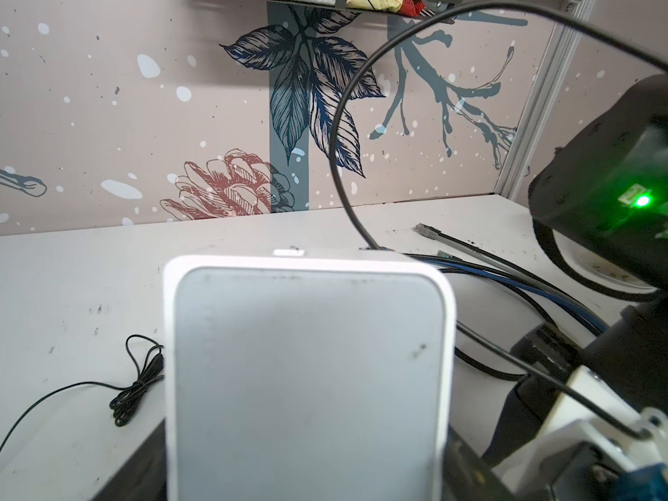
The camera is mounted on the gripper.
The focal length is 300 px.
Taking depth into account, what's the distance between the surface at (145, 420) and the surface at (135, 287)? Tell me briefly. ~18.9 centimetres
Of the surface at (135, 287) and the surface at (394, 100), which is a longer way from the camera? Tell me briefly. It would be the surface at (394, 100).
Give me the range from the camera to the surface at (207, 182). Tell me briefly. 56.4 centimetres.
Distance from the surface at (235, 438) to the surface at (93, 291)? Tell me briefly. Around 40.5 centimetres, point to point.
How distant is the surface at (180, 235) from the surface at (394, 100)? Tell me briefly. I get 50.9 centimetres.
